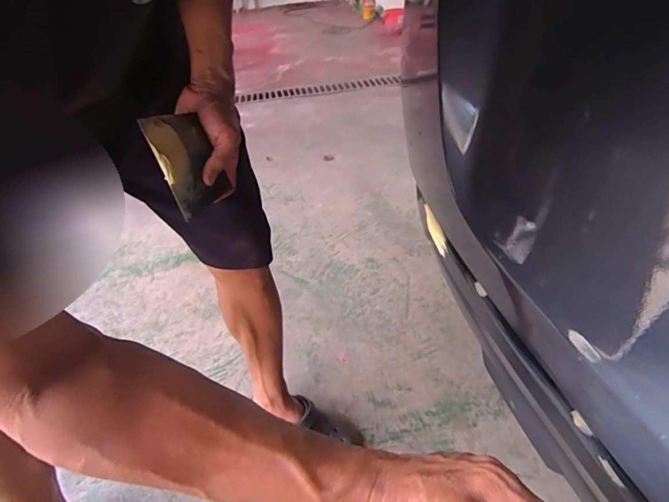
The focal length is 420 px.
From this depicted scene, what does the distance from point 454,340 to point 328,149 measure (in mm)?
1301

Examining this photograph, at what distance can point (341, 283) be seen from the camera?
49.09 inches

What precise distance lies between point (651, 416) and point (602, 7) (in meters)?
0.230

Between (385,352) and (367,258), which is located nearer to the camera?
(385,352)

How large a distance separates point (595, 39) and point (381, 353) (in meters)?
0.862

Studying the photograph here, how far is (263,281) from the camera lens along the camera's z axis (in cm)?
67.6

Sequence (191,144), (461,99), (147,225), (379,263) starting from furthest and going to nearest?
(147,225) > (379,263) > (191,144) > (461,99)

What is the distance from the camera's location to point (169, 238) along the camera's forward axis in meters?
1.541

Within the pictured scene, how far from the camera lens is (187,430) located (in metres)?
0.262

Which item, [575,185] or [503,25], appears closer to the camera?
[575,185]

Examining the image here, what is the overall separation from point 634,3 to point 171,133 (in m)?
0.437

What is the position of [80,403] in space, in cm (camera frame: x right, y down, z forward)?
(-15.2, 9.1, 24.8)

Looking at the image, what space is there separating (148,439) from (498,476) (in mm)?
207

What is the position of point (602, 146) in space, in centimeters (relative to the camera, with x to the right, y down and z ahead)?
(15.4, -6.0, 24.4)

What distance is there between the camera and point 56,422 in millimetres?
241

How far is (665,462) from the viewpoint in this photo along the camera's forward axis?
0.707 feet

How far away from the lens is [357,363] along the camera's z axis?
101.0 centimetres

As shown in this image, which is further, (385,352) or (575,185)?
(385,352)

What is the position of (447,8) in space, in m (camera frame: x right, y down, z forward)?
(0.095, -0.203, 0.352)

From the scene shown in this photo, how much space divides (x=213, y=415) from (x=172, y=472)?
0.126 ft

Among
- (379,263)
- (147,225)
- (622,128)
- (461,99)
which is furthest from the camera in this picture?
(147,225)

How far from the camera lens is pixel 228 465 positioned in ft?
0.855

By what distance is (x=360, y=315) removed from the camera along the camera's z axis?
1132 millimetres
